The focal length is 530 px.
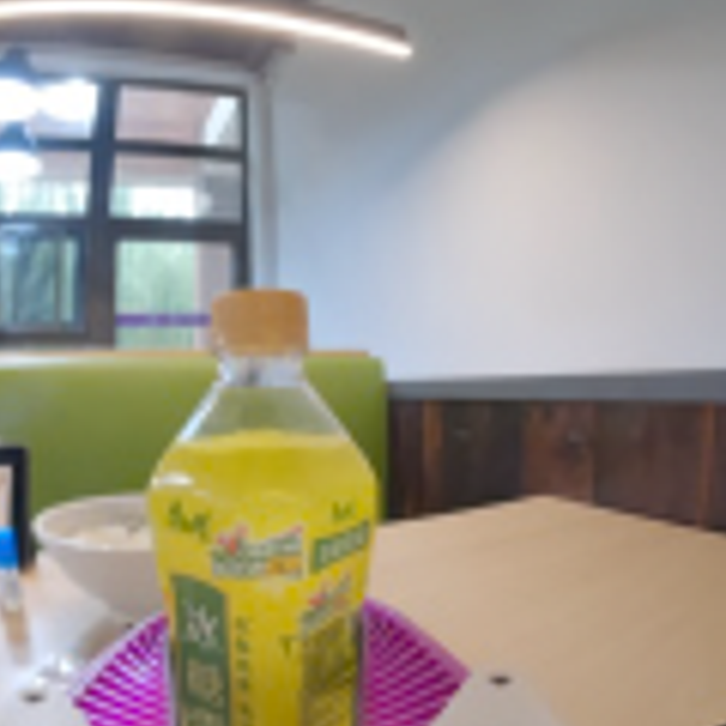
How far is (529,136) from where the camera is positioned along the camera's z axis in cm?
131.7

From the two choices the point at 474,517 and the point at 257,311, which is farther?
the point at 474,517

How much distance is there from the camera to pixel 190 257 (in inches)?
122.69

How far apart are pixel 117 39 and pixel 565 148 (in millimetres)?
2939

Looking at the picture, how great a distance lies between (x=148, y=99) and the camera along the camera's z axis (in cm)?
298.6

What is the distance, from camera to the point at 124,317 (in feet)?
9.460

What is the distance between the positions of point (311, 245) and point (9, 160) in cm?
155.8

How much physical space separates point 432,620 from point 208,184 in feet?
10.663

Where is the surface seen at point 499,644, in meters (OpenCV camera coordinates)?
(0.125, 0.230, 0.389)

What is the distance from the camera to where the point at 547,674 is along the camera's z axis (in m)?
0.330

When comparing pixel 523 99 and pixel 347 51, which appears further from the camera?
pixel 347 51

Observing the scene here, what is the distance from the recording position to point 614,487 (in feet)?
2.643

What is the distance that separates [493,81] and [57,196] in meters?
2.567

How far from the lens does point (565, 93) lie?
1180 millimetres

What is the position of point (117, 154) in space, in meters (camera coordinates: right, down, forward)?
(-1.473, -1.348, 2.880)

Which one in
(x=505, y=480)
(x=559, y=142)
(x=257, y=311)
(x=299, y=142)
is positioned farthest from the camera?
(x=299, y=142)

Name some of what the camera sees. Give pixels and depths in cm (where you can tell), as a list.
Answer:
- bottle (269,601)
- long ceiling light (154,9): 94.3 cm
- green bench (39,408): 106.1 cm
- wooden table (644,601): 43.5 cm

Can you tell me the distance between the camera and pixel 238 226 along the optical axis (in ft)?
10.638
